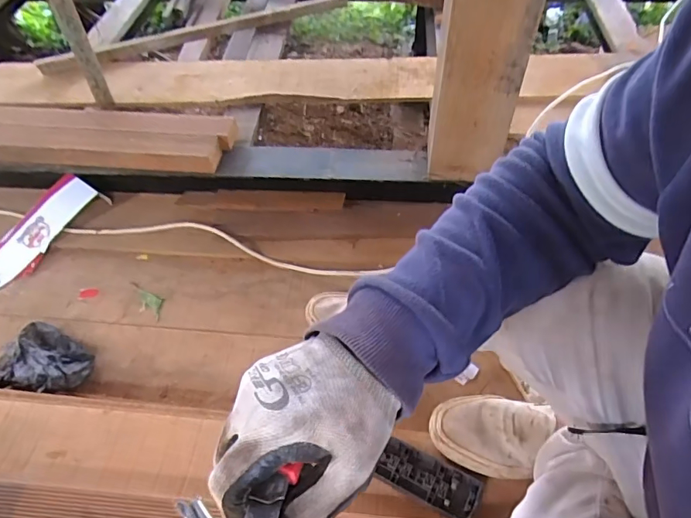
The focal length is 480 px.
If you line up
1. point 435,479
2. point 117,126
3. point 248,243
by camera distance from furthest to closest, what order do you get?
point 117,126 > point 248,243 > point 435,479

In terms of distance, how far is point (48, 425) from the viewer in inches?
27.62

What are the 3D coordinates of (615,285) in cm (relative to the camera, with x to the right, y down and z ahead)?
(22.4, 2.3, 39.6)

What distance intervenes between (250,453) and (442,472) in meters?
0.453

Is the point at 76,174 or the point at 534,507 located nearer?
the point at 534,507

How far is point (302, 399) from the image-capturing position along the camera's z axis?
0.254m

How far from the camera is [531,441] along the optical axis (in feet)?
1.903

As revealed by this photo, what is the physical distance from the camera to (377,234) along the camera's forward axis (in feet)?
3.321

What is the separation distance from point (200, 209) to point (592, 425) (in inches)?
33.91

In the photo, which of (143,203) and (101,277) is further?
(143,203)

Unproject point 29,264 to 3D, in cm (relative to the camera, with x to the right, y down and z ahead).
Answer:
(-67.0, 1.4, 102.1)

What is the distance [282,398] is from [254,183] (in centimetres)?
88.4

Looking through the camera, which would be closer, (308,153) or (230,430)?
(230,430)

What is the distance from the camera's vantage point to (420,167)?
1015 mm

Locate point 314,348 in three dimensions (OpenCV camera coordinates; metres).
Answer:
(-0.018, 0.054, 0.285)

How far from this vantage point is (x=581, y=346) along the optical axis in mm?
393

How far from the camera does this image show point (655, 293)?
15.75 inches

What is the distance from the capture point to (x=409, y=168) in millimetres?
1007

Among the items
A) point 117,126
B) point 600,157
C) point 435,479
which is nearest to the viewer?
point 600,157

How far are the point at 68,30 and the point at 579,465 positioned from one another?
1281mm

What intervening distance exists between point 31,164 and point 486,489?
1.127 m

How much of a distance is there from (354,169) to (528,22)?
41.7 centimetres

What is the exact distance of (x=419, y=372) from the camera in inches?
11.27
